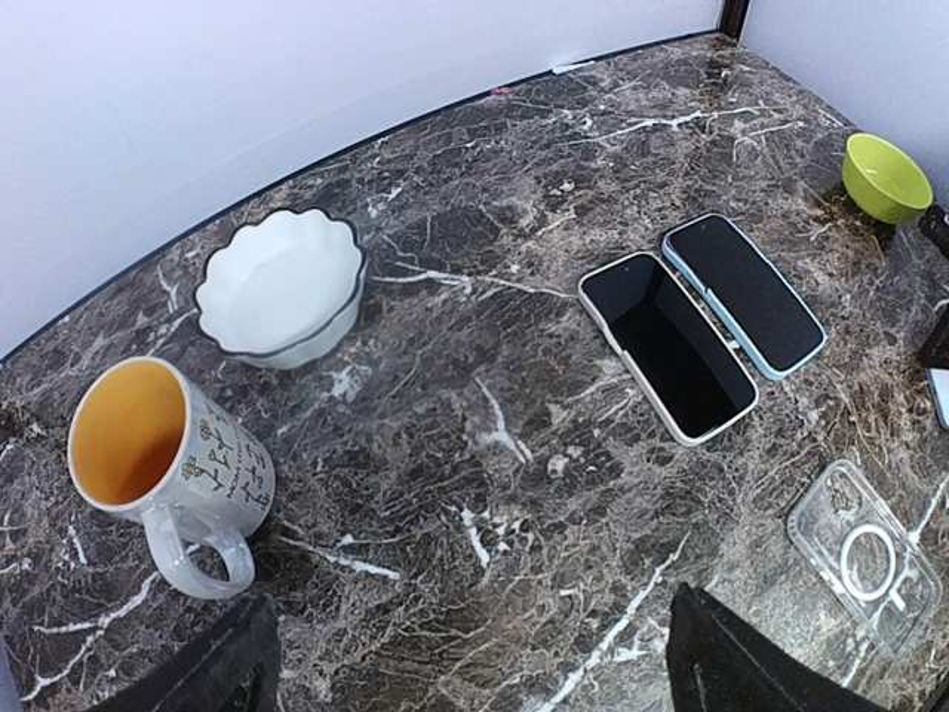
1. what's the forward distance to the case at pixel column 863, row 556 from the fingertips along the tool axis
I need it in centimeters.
12.3
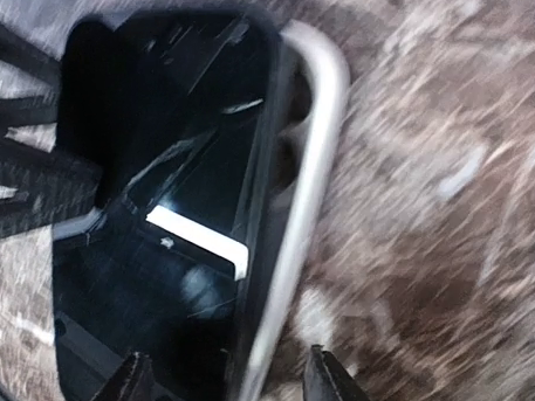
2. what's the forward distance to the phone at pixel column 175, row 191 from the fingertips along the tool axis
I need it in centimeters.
2.3
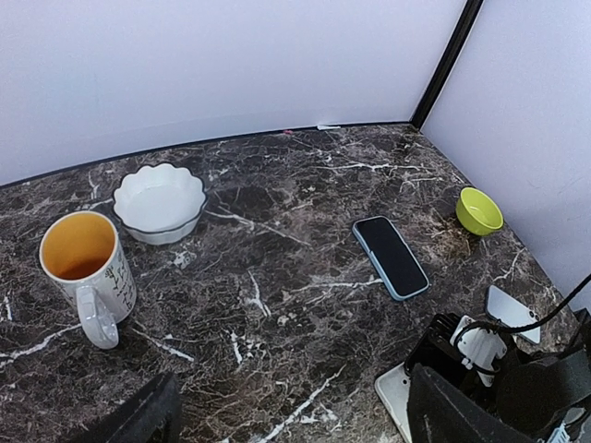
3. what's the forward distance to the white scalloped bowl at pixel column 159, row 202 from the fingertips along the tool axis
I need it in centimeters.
36.7
